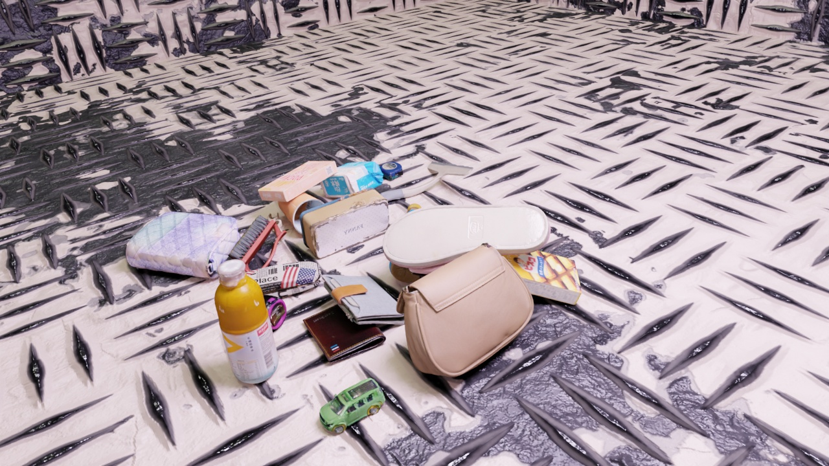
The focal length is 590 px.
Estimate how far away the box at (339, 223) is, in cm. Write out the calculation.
Endpoints: (303, 237), (388, 204)
Real span ~ 17.9 cm
Apparent span = sqrt((388 - 303)**2 + (237 - 204)**2) = 91 px
Distance from the camera = focal length * real span / apparent span = 590 * 17.9 / 91 = 116.1 cm
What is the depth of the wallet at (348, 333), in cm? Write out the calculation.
Endpoints: (323, 353), (379, 328)
Real span ~ 9.7 cm
Apparent span = sqrt((379 - 323)**2 + (353 - 328)**2) = 61 px
Distance from the camera = focal length * real span / apparent span = 590 * 9.7 / 61 = 93.8 cm
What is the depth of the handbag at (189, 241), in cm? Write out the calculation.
Endpoints: (134, 234), (232, 250)
Real span ~ 19.1 cm
Apparent span = sqrt((232 - 134)**2 + (250 - 234)**2) = 99 px
Distance from the camera = focal length * real span / apparent span = 590 * 19.1 / 99 = 113.8 cm
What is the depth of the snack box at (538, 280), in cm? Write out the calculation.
Endpoints: (505, 257), (578, 276)
Real span ~ 12.6 cm
Apparent span = sqrt((578 - 505)**2 + (276 - 257)**2) = 75 px
Distance from the camera = focal length * real span / apparent span = 590 * 12.6 / 75 = 99.1 cm
